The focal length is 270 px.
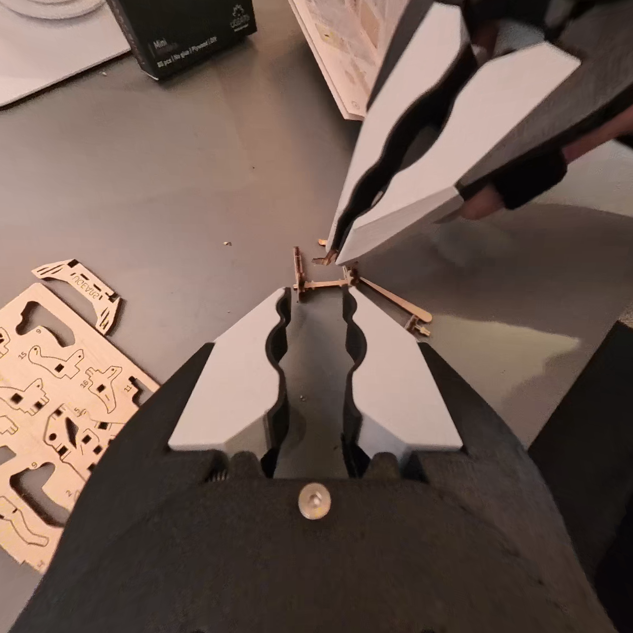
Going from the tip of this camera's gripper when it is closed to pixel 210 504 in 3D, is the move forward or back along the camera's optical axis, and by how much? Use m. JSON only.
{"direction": "back", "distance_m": 0.103}

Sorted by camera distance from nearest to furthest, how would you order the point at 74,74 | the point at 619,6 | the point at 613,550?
the point at 619,6 → the point at 613,550 → the point at 74,74

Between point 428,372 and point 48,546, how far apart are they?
0.18 metres

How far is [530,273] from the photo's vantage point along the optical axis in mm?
192

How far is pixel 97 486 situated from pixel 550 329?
0.24 metres

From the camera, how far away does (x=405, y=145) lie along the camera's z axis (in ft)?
0.39

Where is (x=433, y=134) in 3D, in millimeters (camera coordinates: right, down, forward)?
(55, -86, 125)

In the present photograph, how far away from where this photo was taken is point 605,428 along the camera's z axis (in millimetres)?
169

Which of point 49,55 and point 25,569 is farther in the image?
point 49,55

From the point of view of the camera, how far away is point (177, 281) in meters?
0.16

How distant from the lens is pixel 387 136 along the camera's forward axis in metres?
0.11

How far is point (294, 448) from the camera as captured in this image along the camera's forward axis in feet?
0.48

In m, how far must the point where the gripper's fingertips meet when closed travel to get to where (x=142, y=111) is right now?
0.19

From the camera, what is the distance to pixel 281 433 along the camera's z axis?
76 mm

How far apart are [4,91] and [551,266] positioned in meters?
0.40

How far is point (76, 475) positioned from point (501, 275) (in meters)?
0.28

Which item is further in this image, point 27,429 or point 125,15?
point 125,15

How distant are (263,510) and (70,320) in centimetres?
16.4

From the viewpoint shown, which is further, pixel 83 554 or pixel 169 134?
pixel 169 134

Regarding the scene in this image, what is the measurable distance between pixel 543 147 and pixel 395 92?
2.47 inches

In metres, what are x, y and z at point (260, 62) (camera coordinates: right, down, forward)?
(-0.046, -0.206, 0.215)

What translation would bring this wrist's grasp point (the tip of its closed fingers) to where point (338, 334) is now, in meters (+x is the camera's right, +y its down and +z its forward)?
(0.014, 0.026, 0.014)

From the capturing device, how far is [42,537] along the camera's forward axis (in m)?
0.12

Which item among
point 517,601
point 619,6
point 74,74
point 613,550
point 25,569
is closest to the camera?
point 517,601

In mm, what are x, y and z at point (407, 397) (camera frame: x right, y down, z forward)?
(25, 22, 74)

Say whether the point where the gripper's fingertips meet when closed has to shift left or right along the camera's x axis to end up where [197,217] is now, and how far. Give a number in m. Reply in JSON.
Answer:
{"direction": "left", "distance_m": 0.079}

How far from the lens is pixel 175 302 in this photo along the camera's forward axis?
0.16m
